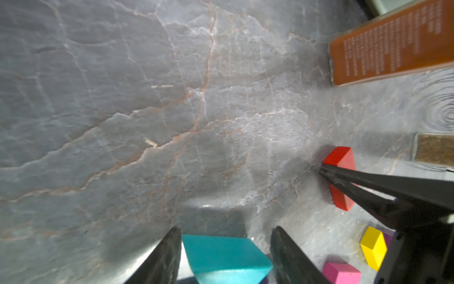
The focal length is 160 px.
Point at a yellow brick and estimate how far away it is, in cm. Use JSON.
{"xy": [374, 249], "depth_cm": 21.4}
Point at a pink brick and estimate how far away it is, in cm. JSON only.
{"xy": [341, 273], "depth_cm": 17.8}
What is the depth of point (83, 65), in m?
0.074
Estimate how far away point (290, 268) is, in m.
0.067
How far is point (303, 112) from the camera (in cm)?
14.5
